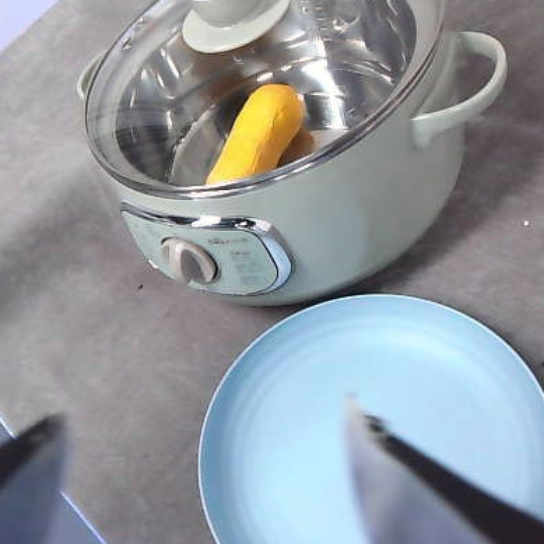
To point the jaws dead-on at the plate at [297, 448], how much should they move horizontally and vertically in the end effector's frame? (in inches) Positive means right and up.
(+2.2, -6.0)

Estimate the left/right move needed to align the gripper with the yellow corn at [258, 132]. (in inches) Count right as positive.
+1.4

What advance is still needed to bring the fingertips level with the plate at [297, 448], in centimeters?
21.8

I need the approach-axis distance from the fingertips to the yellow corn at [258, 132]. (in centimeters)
34.4

